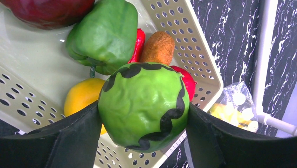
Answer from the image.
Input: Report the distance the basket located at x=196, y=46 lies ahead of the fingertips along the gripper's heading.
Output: 3.8in
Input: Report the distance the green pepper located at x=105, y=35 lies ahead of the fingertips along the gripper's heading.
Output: 2.1in
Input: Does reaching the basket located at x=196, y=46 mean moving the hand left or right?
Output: right
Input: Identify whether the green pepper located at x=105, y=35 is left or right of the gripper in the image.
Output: left
